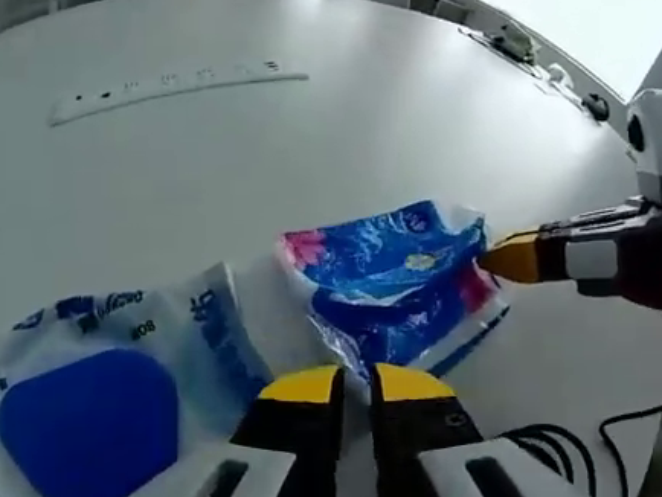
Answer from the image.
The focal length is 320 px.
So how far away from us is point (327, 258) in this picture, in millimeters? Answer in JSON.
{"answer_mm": 186}

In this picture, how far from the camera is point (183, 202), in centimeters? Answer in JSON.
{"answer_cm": 19.4}

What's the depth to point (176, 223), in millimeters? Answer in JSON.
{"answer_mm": 183}

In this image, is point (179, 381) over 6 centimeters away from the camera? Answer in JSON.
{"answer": true}

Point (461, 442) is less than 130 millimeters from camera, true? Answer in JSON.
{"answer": true}

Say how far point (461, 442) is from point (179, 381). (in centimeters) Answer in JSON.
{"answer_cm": 11.9}

